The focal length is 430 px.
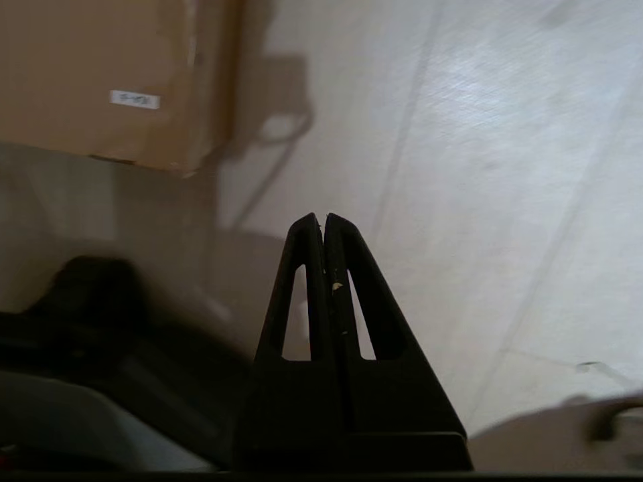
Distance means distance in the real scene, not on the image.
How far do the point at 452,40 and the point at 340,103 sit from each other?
0.413 ft

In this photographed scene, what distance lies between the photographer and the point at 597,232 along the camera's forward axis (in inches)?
20.42

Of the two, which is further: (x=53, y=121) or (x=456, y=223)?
(x=456, y=223)

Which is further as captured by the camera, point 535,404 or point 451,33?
point 535,404

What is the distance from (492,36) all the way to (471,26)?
2.3 cm

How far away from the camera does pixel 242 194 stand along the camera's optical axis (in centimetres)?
54.1

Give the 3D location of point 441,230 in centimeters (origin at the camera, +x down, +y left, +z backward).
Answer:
(-1.2, -14.3, -53.6)

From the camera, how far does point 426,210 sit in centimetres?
52.7

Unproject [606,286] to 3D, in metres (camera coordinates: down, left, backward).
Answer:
(0.055, -0.341, -0.547)

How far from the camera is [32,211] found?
0.580 m

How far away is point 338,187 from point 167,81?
241 mm

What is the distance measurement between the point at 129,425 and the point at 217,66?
13.19 inches

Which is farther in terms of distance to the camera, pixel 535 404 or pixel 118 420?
pixel 535 404

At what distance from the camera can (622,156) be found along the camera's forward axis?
480mm

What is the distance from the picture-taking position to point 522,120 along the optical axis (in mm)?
473

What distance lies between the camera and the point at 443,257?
1.808 feet

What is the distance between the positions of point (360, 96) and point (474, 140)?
0.133 m

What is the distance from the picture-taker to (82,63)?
1.120 feet

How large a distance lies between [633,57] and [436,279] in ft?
0.985

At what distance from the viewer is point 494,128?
47.9 centimetres

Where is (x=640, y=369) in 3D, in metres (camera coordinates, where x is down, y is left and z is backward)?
(0.166, -0.410, -0.591)
